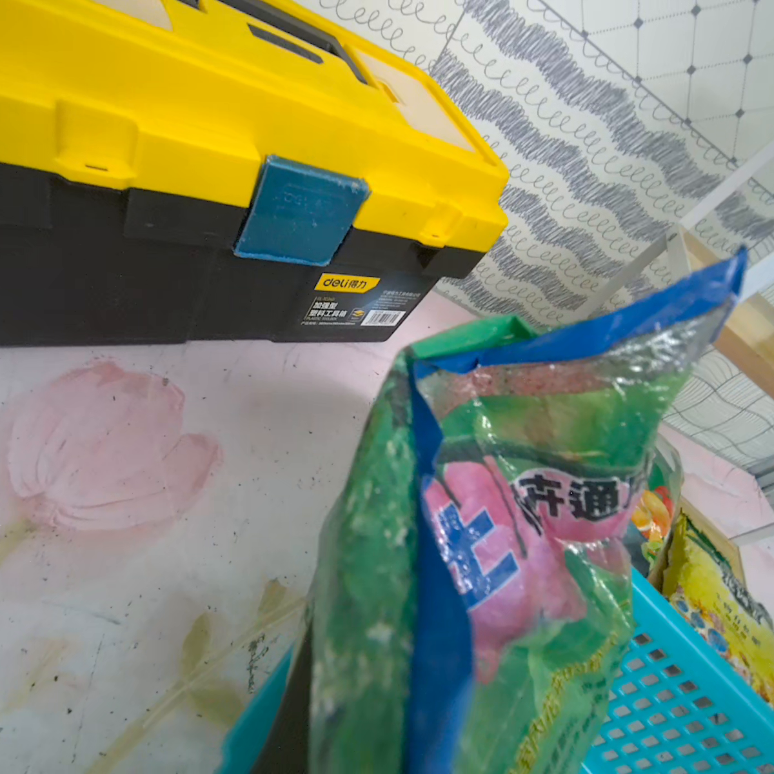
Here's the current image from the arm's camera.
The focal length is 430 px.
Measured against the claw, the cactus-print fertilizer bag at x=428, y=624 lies right.
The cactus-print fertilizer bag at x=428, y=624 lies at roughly 2.7 inches from the camera.
